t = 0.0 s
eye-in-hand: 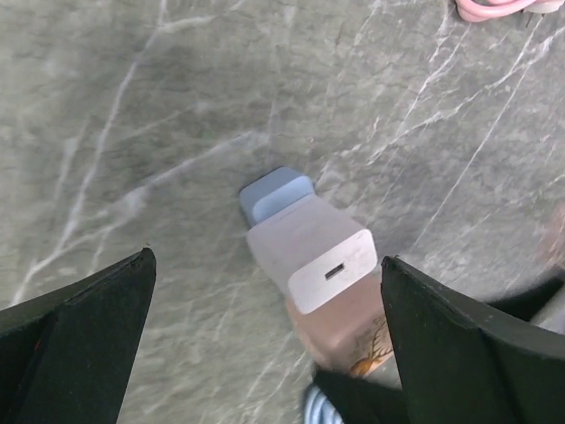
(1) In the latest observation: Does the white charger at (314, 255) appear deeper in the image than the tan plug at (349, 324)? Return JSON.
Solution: {"value": false}
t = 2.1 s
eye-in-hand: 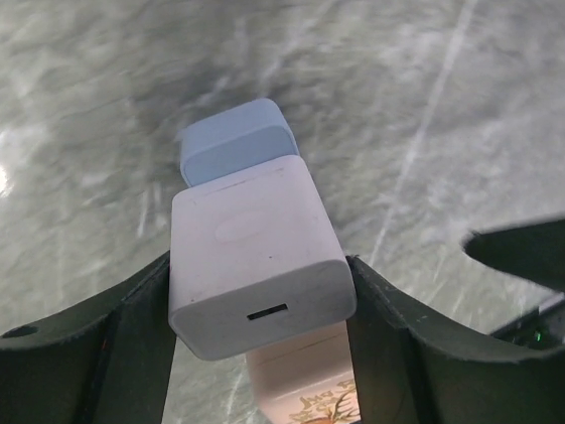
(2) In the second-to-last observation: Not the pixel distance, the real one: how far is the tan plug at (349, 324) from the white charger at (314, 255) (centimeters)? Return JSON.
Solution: {"value_cm": 6.0}
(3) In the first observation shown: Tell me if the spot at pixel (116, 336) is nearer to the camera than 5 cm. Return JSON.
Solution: {"value": false}
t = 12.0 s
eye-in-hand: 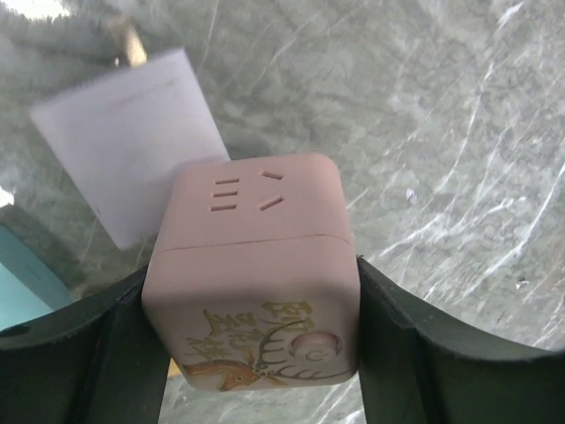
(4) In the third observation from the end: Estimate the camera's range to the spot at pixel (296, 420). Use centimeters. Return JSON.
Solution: {"value_cm": 39.6}
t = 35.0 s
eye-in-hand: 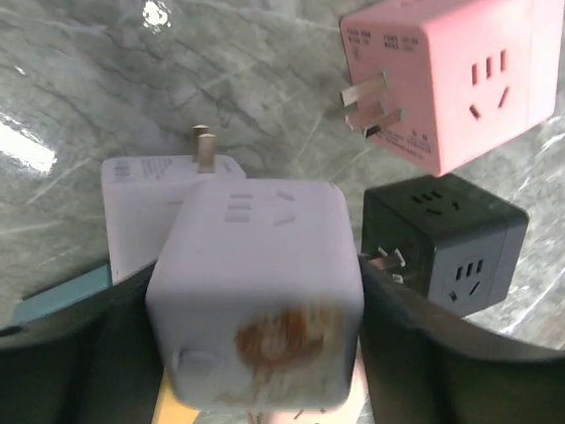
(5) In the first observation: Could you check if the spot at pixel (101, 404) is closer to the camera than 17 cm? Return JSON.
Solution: {"value": true}
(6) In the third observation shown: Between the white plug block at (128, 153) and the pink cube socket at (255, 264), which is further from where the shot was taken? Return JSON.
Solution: {"value": "white plug block"}
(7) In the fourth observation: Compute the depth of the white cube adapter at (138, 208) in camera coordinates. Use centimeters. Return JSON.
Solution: {"value_cm": 14.7}
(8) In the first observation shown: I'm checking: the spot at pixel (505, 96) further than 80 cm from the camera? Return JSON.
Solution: {"value": false}
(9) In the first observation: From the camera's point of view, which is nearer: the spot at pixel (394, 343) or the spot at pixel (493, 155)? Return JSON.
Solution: {"value": "spot at pixel (394, 343)"}
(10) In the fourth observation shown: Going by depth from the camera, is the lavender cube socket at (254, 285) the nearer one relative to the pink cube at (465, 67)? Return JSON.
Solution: {"value": true}
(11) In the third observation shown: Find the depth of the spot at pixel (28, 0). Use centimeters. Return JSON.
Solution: {"value_cm": 13.3}
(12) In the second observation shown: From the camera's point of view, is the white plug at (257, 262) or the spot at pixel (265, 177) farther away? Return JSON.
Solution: {"value": "spot at pixel (265, 177)"}
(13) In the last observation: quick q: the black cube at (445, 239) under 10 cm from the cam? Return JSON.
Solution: {"value": false}
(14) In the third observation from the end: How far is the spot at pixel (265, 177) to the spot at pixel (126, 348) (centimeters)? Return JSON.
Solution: {"value_cm": 7.0}
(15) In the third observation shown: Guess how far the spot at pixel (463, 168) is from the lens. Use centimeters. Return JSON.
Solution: {"value_cm": 25.8}
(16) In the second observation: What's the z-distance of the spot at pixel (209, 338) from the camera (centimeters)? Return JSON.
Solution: {"value_cm": 11.6}
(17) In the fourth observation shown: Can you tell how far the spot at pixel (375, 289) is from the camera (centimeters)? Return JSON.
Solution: {"value_cm": 10.9}
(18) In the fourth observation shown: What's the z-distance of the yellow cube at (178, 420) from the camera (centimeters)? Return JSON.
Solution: {"value_cm": 20.5}
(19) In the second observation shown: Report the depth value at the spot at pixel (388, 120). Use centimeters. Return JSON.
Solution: {"value_cm": 22.8}
